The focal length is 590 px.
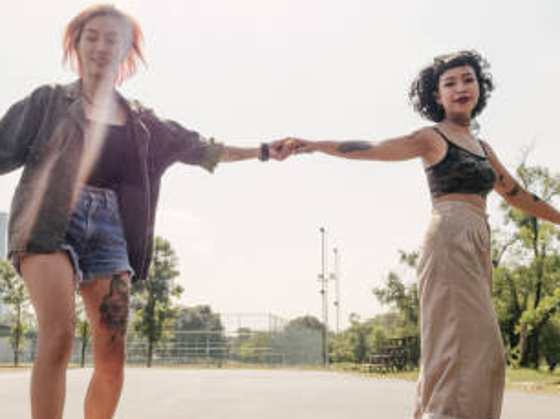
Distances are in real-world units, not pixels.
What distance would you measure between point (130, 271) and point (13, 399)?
22.7ft

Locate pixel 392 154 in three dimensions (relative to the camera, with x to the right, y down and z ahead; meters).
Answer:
(0.59, -0.28, 3.24)

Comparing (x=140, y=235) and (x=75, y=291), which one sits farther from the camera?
(x=140, y=235)

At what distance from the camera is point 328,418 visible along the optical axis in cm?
692

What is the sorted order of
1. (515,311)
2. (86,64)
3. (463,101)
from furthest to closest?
(515,311)
(463,101)
(86,64)

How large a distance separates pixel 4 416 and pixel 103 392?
14.6 ft

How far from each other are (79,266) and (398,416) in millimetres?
5973

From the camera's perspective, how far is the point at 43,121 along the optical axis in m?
2.60

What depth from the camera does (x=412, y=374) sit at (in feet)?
90.3

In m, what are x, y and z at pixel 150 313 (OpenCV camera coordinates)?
(-10.65, 8.62, 46.72)

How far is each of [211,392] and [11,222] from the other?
30.7ft

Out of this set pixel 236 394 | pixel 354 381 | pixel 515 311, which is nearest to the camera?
pixel 236 394

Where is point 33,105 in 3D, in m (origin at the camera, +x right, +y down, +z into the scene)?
(-1.11, -0.46, 2.63)

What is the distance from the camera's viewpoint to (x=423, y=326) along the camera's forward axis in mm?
3084

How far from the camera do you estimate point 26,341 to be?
52.5m

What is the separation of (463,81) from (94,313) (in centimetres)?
240

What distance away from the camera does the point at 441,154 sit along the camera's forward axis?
3236 millimetres

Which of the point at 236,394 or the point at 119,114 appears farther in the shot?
the point at 236,394

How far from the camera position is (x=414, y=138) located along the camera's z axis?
3.22m

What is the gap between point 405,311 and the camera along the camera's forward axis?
163ft

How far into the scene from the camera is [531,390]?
14.8 metres

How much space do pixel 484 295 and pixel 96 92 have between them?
217 centimetres

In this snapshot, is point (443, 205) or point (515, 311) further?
point (515, 311)
